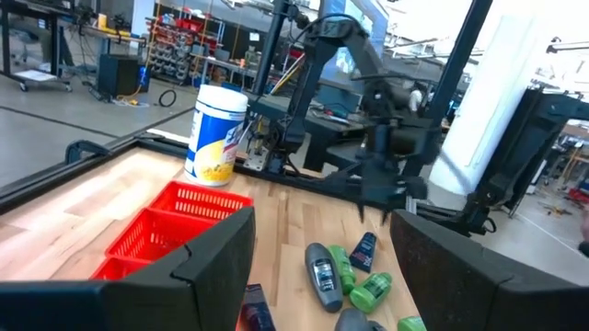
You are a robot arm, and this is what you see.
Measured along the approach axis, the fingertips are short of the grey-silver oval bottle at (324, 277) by 25 cm.
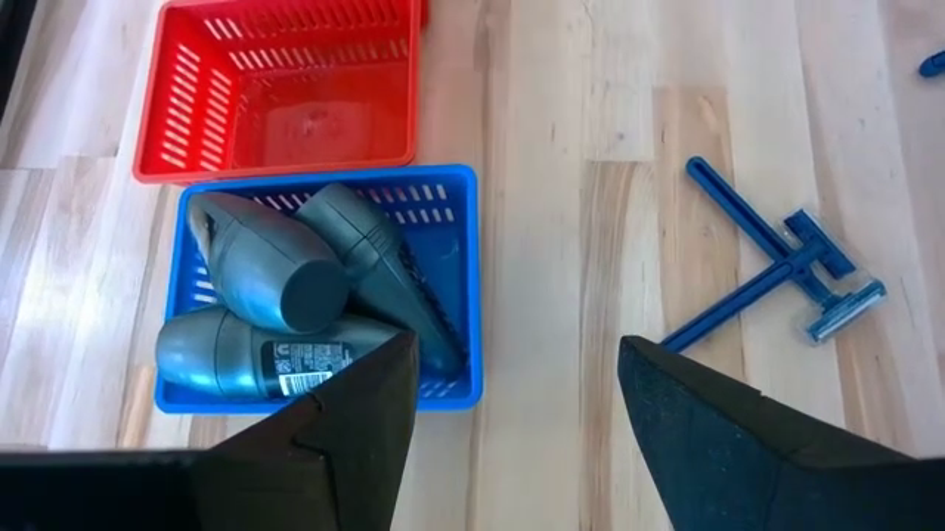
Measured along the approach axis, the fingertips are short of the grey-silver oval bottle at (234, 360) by 8 cm.
